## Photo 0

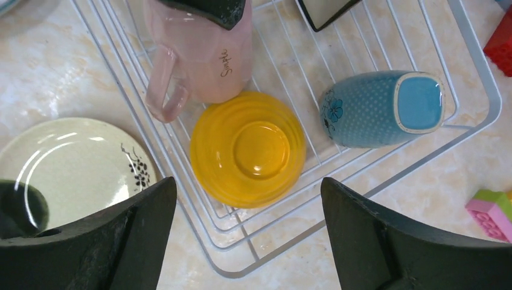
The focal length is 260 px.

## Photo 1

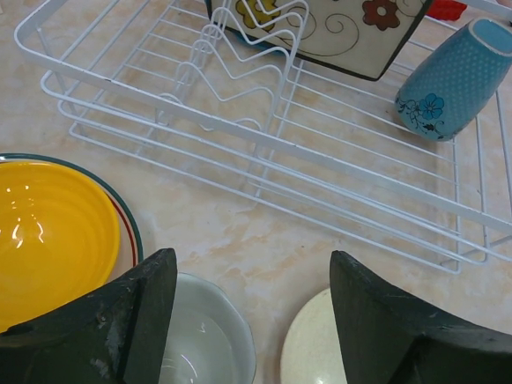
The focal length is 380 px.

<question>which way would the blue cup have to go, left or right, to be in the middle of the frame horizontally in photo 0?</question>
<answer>left</answer>
